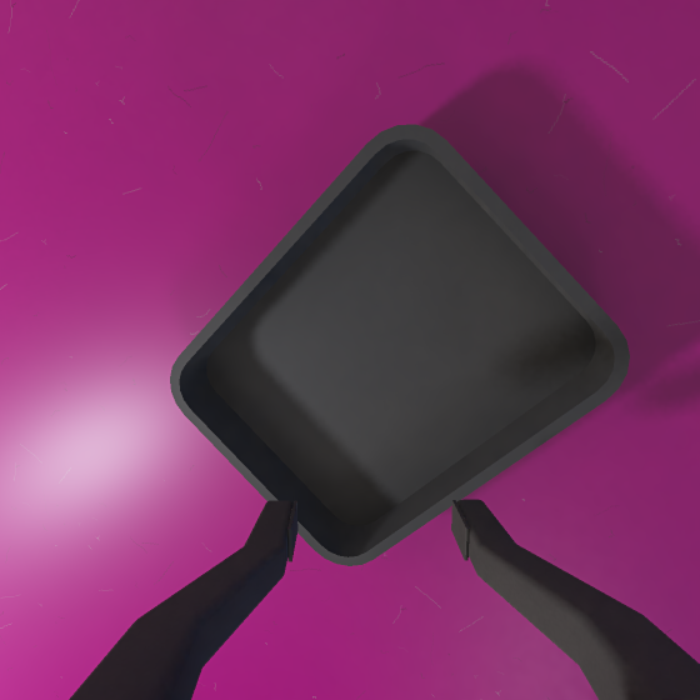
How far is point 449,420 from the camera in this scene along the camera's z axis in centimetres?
18.5

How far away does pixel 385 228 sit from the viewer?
172 millimetres

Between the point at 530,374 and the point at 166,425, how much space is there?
6.69 inches

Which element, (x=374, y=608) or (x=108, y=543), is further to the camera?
(x=108, y=543)

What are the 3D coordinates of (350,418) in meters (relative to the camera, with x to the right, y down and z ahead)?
(0.000, 0.030, 0.195)

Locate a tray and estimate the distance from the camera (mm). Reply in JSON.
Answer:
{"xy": [396, 350], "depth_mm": 183}

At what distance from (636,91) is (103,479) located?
28.9 centimetres

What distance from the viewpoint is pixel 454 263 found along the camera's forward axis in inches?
6.66

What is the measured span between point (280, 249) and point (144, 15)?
11.1 centimetres

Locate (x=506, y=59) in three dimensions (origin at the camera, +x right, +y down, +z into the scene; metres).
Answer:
(0.053, -0.098, 0.152)

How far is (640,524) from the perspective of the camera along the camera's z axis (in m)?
0.18

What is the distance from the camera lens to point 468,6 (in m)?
0.15

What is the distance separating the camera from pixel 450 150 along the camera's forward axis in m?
0.14

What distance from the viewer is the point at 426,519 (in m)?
0.17

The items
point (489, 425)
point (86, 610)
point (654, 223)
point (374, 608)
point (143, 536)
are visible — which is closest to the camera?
point (654, 223)

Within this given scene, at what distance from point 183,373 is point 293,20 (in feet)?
0.46

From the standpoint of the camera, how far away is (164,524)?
23.9 centimetres

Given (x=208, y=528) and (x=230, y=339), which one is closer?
(x=230, y=339)
